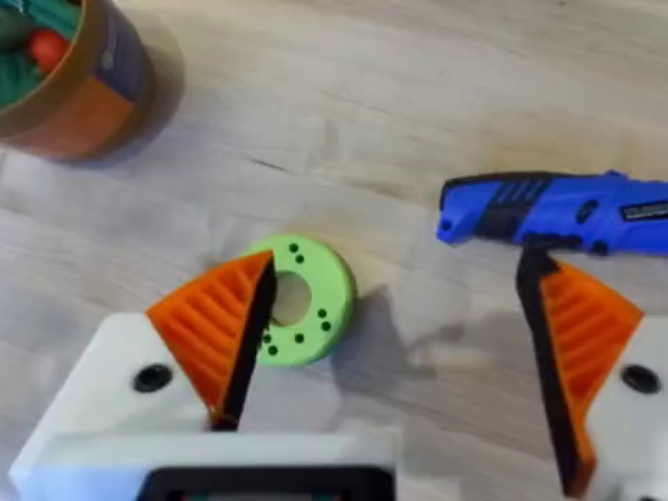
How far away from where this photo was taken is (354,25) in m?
0.387

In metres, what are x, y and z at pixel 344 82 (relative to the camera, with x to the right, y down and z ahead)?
(0.008, -0.126, 0.380)

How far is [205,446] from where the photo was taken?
4.00 inches

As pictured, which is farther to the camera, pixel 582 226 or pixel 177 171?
pixel 177 171

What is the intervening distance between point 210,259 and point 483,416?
21.7cm

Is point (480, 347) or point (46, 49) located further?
point (46, 49)

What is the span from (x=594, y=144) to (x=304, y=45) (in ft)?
0.744

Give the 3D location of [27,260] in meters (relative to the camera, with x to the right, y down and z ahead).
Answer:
(-0.230, 0.008, 0.409)

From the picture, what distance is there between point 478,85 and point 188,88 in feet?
0.728

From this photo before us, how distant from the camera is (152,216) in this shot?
0.394m

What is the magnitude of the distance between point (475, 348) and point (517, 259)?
0.215 ft

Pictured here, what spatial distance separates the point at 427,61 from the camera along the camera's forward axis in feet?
1.212

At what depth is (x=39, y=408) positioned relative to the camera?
1.263 ft

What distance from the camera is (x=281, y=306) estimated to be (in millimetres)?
355

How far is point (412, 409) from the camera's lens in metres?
0.329

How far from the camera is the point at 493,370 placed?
12.67 inches

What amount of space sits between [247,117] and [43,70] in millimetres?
135

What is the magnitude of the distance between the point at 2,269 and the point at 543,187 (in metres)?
0.397

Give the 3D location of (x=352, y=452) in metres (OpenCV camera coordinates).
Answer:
(0.004, 0.038, 0.095)

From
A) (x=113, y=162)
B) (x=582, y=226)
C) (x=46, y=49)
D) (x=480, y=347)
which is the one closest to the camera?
(x=582, y=226)

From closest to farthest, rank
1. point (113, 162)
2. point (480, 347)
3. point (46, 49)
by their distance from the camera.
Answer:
1. point (480, 347)
2. point (46, 49)
3. point (113, 162)

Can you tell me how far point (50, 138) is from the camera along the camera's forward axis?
13.85 inches
